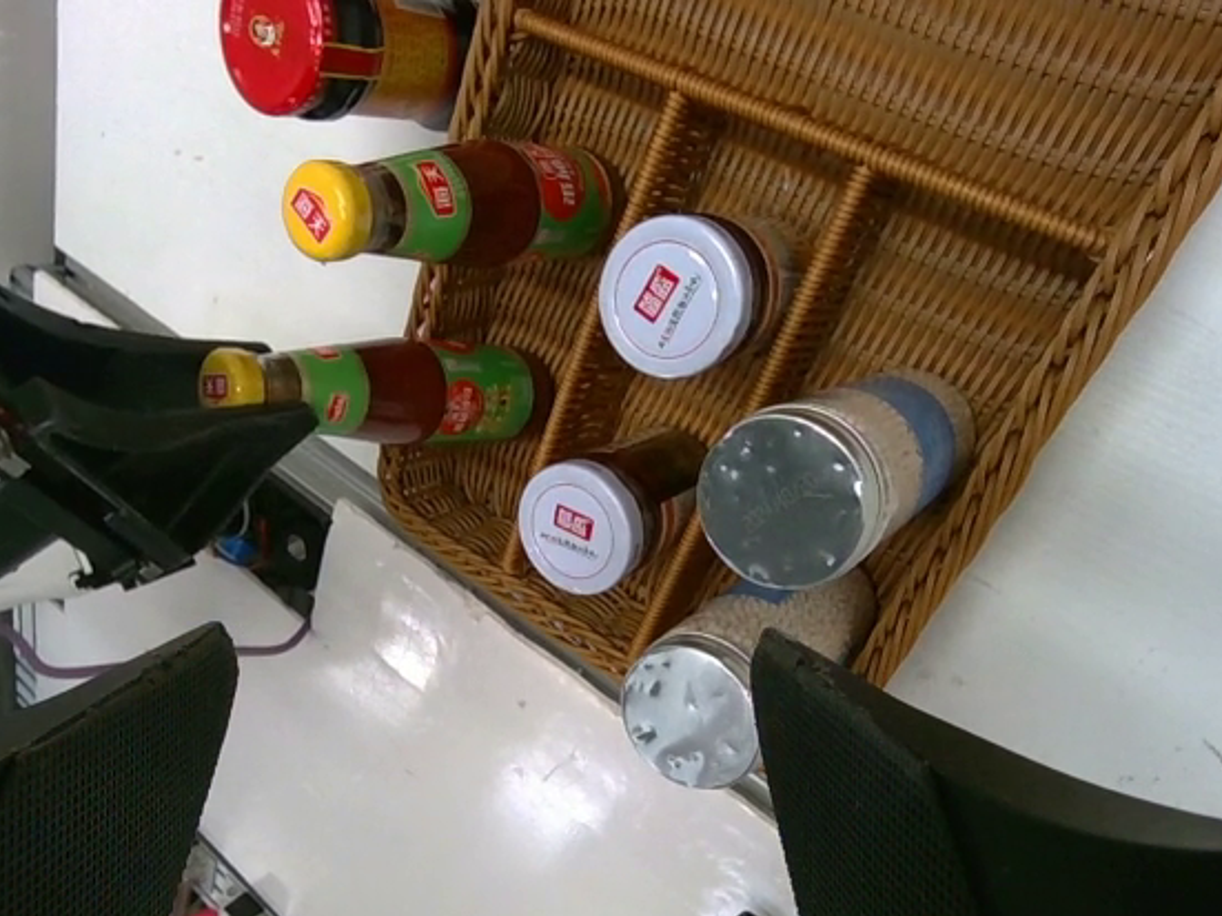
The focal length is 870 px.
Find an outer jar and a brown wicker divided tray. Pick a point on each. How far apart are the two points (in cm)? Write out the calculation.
Outer jar: at (817, 477), depth ≈ 26.5 cm
Brown wicker divided tray: at (1012, 134), depth ≈ 33.5 cm
Offset in the image plane ≈ 17.2 cm
Depth offset = 33.5 − 26.5 = 7.0 cm
Distance = √(offset in the image plane² + depth offset²) = √(17.2² + 7.0²) = 18.6 cm
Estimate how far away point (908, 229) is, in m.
0.366
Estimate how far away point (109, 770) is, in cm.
10.5
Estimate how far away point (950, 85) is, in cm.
34.1
